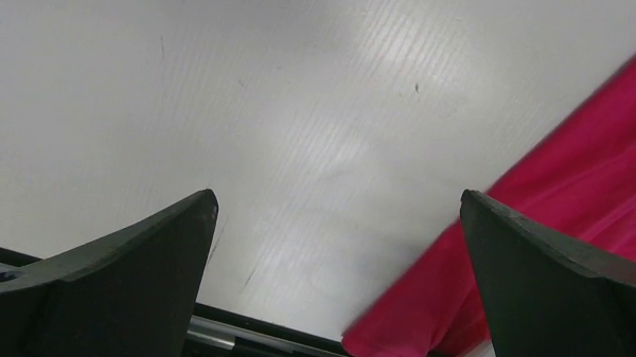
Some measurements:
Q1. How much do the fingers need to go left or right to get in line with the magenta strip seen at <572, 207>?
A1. Right by 21 cm

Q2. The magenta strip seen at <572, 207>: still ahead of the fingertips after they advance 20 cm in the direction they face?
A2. No

